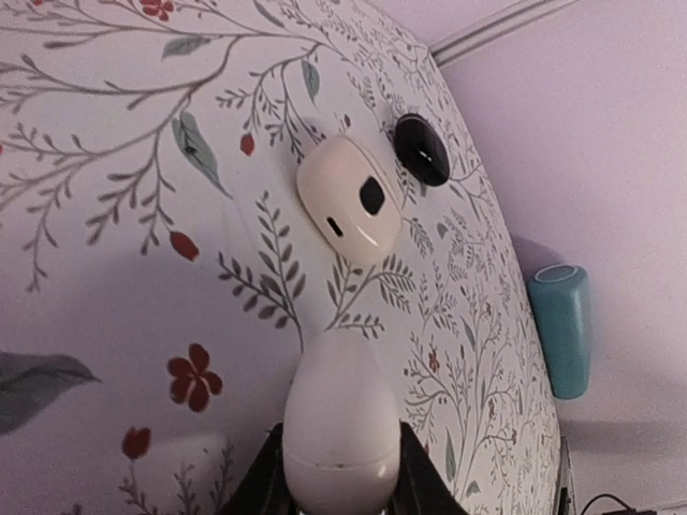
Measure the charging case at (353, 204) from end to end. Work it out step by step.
Real span ≈ 5.0 cm
Opposite edges: (316, 147), (386, 254)
Span in the image = sqrt((386 - 316)^2 + (254 - 147)^2) = 128 px
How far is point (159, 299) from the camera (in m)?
0.09
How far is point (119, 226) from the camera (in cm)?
8.2
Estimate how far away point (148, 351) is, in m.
0.08
